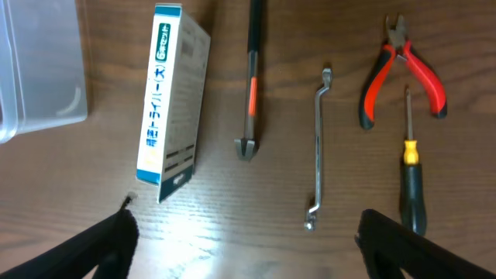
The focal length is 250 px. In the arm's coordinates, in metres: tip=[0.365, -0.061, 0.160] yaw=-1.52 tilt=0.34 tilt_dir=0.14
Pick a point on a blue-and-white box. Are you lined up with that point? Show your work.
Blue-and-white box: pixel (180, 47)
Going straight down, the gripper lands at: (251, 157)
Gap right in the image ≈ -0.053 m
Gap up in the image ≈ 0.095 m
Image right, in the arm's axes = (cos(yaw), sin(yaw)) = (cos(-1.52), sin(-1.52)) = (0.051, -0.999)
Image up, in the arm's axes = (-sin(yaw), cos(yaw)) = (0.999, 0.051)
Move = gap right × image right + gap up × image up = -0.053 × (0.051, -0.999) + 0.095 × (0.999, 0.051) = (0.092, 0.058) m
New position = tip + move = (0.365, -0.061) + (0.092, 0.058) = (0.457, -0.003) m
Distance to move = √(0.092² + 0.058²) = 0.109 m
Lined up (within 0.02 m)? 0.109 ≥ 0.02, so no
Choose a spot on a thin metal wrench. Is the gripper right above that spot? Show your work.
Thin metal wrench: pixel (311, 221)
Going straight down, the gripper lands at: (251, 157)
Gap right in the image ≈ 0.062 m
Gap up in the image ≈ -0.065 m
Image right, in the arm's axes = (cos(yaw), sin(yaw)) = (cos(-1.52), sin(-1.52)) = (0.051, -0.999)
Image up, in the arm's axes = (-sin(yaw), cos(yaw)) = (0.999, 0.051)
Move = gap right × image right + gap up × image up = 0.062 × (0.051, -0.999) + (-0.065) × (0.999, 0.051) = (-0.062, -0.065) m
New position = tip + move = (0.365, -0.061) + (-0.062, -0.065) = (0.303, -0.126) m
Distance to move = √((-0.062)² + (-0.065)²) = 0.090 m
Lined up (within 0.02 m)? 0.090 ≥ 0.02, so no
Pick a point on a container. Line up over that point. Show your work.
Container: pixel (43, 104)
Going straight down, the gripper lands at: (251, 157)
Gap right in the image ≈ -0.167 m
Gap up in the image ≈ 0.053 m
Image right, in the arm's axes = (cos(yaw), sin(yaw)) = (cos(-1.52), sin(-1.52)) = (0.051, -0.999)
Image up, in the arm's axes = (-sin(yaw), cos(yaw)) = (0.999, 0.051)
Move = gap right × image right + gap up × image up = -0.167 × (0.051, -0.999) + 0.053 × (0.999, 0.051) = (0.044, 0.170) m
New position = tip + move = (0.365, -0.061) + (0.044, 0.170) = (0.409, 0.109) m
Distance to move = √(0.044² + 0.170²) = 0.176 m
Lined up to begin with (within 0.02 m)? 0.176 ≥ 0.02, so no
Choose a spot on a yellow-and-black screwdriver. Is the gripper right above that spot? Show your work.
Yellow-and-black screwdriver: pixel (412, 206)
Going straight down, the gripper lands at: (251, 157)
Gap right in the image ≈ 0.159 m
Gap up in the image ≈ -0.044 m
Image right, in the arm's axes = (cos(yaw), sin(yaw)) = (cos(-1.52), sin(-1.52)) = (0.051, -0.999)
Image up, in the arm's axes = (-sin(yaw), cos(yaw)) = (0.999, 0.051)
Move = gap right × image right + gap up × image up = 0.159 × (0.051, -0.999) + (-0.044) × (0.999, 0.051) = (-0.036, -0.161) m
New position = tip + move = (0.365, -0.061) + (-0.036, -0.161) = (0.329, -0.222) m
Distance to move = √((-0.036)² + (-0.161)²) = 0.165 m
Lined up (within 0.02 m)? 0.165 ≥ 0.02, so no
